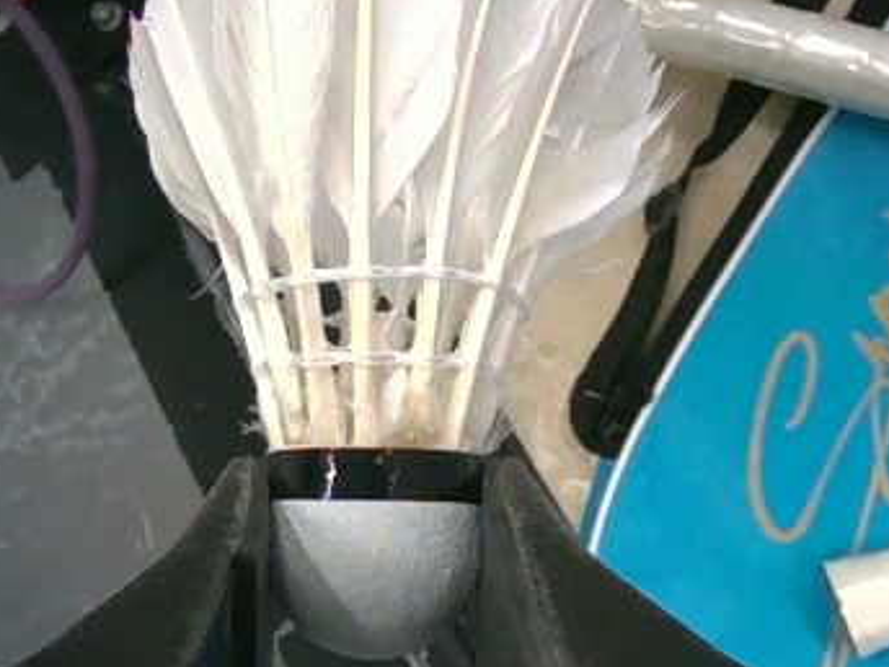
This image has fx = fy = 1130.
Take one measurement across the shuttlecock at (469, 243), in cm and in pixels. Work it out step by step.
Physical size: about 5.3 cm
Endpoints: (237, 315), (652, 188)
Apparent size = sqrt((652 - 237)^2 + (315 - 188)^2) = 434 px
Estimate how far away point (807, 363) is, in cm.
37.7
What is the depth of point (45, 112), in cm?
50.5
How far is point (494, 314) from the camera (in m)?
0.13
